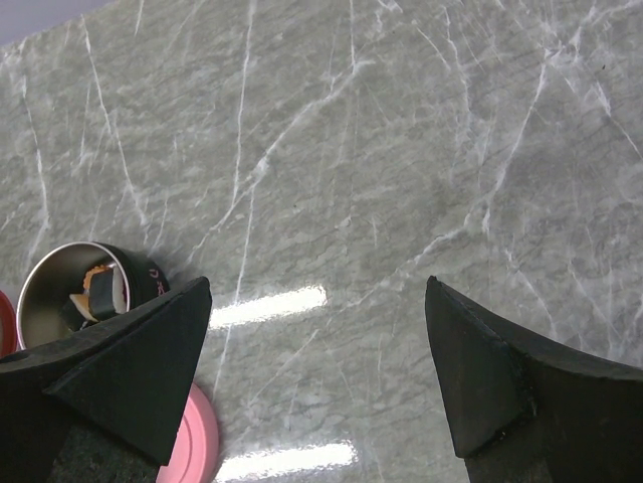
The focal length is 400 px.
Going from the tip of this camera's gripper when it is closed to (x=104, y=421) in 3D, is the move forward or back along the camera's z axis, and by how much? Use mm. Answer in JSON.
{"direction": "back", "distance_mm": 69}

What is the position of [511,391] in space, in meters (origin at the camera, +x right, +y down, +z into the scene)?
(0.036, 0.030, 0.077)

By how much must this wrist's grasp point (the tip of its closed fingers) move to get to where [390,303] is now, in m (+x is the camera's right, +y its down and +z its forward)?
(0.058, 0.037, 0.192)

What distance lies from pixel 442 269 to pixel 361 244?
0.074 m

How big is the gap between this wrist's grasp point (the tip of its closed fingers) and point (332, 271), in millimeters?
209

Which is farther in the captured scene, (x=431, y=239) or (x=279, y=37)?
(x=279, y=37)

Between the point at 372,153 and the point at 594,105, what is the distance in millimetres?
193

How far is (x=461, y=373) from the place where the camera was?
0.106m

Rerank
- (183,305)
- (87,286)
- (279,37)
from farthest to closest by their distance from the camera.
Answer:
(279,37), (87,286), (183,305)

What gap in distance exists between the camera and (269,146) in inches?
15.59

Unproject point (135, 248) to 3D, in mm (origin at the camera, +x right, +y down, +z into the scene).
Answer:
(-202, 9, 409)

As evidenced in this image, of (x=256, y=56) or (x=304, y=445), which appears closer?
(x=304, y=445)

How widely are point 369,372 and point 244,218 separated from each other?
185 millimetres

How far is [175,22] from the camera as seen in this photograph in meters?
0.454

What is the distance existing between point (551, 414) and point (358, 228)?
299 mm

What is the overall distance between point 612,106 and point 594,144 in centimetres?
3.7

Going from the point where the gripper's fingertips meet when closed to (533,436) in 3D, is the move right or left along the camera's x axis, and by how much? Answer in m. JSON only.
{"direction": "right", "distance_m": 0.042}

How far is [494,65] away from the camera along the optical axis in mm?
359

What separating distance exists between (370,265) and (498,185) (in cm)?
13.0

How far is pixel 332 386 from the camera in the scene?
1.112ft

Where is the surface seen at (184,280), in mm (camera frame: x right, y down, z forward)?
(-143, 40, 390)

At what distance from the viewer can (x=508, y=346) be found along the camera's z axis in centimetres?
8.2

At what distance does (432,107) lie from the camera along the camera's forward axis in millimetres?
365

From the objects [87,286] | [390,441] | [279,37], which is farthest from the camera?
[279,37]

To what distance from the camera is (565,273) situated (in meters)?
0.315

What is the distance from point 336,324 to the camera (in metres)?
0.348

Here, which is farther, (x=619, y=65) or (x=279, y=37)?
(x=279, y=37)
